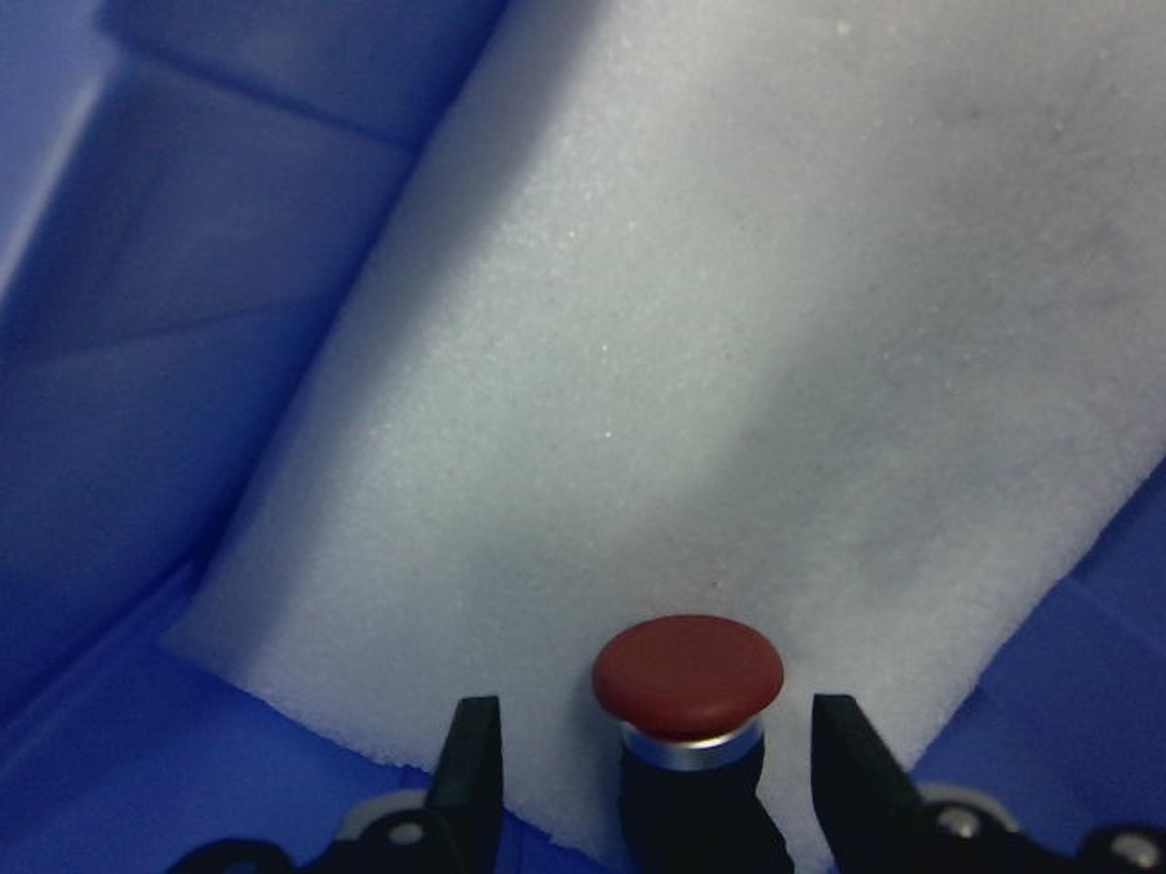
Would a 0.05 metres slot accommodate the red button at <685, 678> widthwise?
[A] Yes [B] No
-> A
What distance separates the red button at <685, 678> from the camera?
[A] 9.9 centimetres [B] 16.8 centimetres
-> B
